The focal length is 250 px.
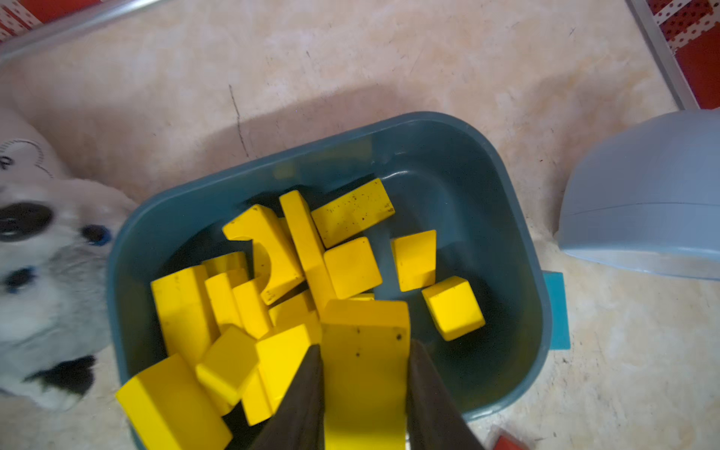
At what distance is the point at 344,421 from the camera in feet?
0.26

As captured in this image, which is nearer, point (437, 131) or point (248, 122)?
point (437, 131)

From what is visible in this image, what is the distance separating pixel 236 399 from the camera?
14.7 centimetres

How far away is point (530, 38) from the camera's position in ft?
0.74

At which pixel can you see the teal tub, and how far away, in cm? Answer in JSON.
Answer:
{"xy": [448, 175], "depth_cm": 19.9}

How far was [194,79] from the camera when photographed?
23.1 centimetres

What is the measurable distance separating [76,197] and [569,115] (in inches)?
14.53

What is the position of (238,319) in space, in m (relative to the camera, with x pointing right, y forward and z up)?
(-0.081, 0.164, -0.059)

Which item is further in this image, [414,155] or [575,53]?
[575,53]

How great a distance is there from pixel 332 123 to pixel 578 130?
0.697ft

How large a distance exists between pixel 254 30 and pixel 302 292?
228 millimetres

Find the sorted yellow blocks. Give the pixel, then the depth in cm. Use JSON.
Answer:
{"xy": [353, 266], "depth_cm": 15.1}

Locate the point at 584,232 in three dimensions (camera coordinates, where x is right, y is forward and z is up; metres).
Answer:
(0.144, 0.164, -0.007)

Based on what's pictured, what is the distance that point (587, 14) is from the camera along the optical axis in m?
0.23

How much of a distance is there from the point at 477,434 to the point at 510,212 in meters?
0.17

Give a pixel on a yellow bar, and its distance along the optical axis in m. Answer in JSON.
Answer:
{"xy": [366, 390], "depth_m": 0.079}

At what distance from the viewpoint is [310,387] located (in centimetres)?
7.4

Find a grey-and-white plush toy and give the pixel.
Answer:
(38,253)

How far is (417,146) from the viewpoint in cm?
18.1

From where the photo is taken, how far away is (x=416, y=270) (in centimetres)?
19.1

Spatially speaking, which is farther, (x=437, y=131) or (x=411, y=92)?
(x=411, y=92)
